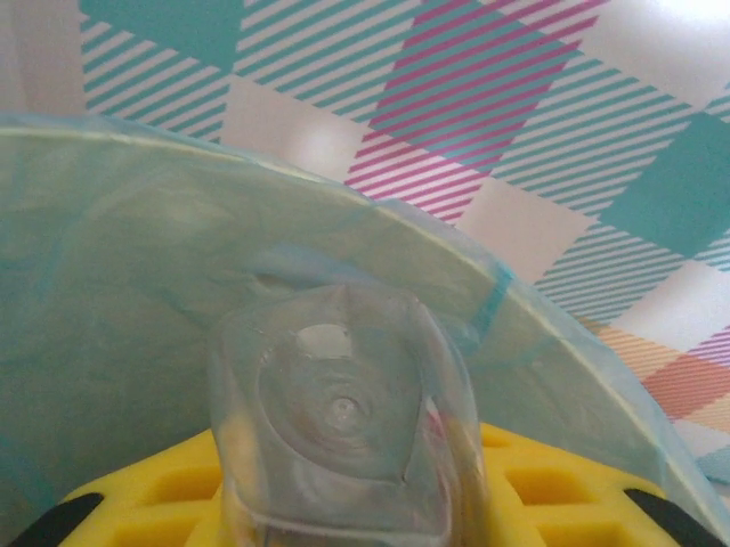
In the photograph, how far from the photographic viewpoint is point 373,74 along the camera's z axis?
0.260 metres

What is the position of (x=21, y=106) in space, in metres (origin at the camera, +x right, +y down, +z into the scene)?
(-0.222, -0.111, 0.292)

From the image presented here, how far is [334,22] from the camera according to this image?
24.2cm

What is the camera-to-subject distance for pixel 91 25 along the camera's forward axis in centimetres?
25.3

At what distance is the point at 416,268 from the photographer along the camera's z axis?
0.498 ft

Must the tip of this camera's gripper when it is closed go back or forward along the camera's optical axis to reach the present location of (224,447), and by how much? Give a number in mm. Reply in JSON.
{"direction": "back", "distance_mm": 19}

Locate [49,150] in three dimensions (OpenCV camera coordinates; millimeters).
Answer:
(-81, -32, 116)

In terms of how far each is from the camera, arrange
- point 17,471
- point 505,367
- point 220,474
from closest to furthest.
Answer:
point 220,474, point 505,367, point 17,471

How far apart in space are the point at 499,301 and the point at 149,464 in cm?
10.9

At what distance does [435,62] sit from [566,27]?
0.228ft

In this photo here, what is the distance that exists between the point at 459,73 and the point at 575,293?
21.1cm

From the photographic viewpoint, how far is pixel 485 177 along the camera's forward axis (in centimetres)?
30.1

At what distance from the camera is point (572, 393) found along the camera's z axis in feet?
0.442

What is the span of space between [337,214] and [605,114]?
0.207 m

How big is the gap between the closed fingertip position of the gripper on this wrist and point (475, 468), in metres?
0.029

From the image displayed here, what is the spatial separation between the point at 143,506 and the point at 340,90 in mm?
252

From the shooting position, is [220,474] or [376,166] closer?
[220,474]

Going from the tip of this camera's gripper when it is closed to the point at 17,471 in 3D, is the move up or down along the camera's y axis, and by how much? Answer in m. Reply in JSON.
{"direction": "down", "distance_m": 0.040}

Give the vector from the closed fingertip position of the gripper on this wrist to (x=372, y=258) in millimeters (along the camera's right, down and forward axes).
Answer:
(4, -41, 62)

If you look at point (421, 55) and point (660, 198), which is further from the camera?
point (660, 198)

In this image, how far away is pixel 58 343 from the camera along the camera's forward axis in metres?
0.158

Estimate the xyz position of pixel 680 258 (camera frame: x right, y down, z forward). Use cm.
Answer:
(24.3, -1.3, 33.4)

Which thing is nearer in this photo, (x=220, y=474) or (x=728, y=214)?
(x=220, y=474)

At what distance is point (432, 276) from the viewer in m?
0.151

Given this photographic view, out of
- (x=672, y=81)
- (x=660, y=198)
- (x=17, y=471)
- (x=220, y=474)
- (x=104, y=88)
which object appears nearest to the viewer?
(x=220, y=474)

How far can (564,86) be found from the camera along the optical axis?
25.5 cm

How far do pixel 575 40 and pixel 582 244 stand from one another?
150 mm
